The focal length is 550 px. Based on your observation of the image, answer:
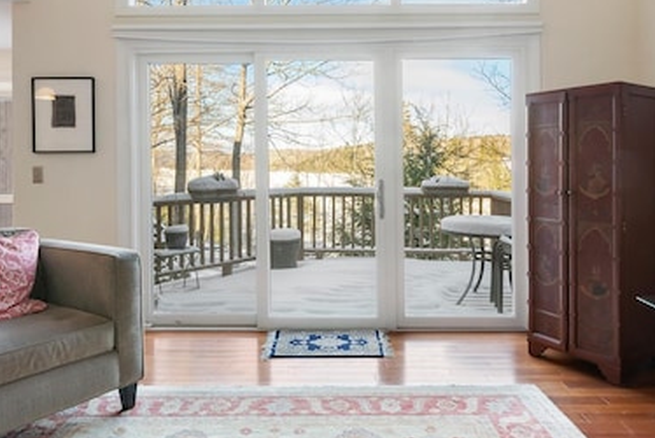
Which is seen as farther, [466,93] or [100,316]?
[466,93]

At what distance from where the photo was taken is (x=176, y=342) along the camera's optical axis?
360 centimetres

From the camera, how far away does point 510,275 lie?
379 cm

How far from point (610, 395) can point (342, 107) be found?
7.42ft

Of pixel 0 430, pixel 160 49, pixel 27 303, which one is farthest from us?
pixel 160 49

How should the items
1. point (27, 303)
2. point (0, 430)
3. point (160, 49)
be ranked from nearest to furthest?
point (0, 430)
point (27, 303)
point (160, 49)

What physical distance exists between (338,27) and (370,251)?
1.52 meters

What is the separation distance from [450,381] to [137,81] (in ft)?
8.92

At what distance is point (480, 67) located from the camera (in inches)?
144

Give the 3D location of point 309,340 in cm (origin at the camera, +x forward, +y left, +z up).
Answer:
(356, 12, -75)

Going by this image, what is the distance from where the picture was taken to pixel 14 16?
3564 millimetres

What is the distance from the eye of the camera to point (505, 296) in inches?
149

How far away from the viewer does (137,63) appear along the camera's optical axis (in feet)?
12.1

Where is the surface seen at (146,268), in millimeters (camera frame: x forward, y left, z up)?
(3856, 1246, -332)

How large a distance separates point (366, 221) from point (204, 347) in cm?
132

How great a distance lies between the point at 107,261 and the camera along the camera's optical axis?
8.15ft

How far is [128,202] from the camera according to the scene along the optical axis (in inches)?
147

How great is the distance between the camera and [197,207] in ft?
12.7

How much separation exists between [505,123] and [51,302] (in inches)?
114

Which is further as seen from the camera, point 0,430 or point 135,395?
point 135,395

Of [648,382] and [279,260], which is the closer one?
[648,382]

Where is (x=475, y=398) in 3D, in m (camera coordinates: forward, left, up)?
(2.73, -0.71, -0.85)

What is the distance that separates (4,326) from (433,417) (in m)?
1.86
